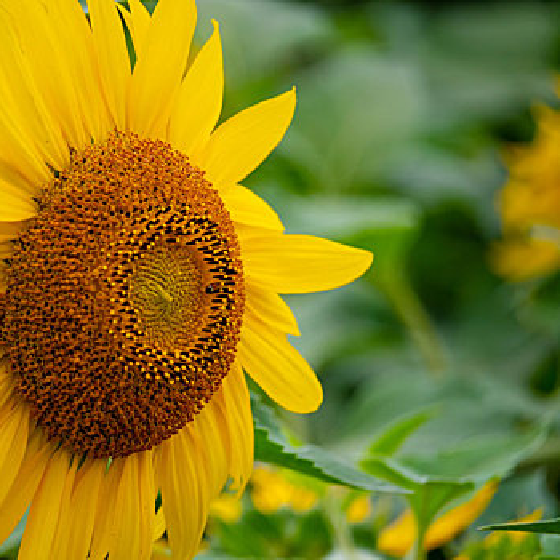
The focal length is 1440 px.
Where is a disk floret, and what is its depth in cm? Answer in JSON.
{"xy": [124, 298], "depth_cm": 60.1}
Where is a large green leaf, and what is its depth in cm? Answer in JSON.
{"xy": [316, 463], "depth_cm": 63.7}
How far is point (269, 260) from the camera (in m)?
0.66
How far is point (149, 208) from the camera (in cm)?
61.5
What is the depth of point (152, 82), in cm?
62.9
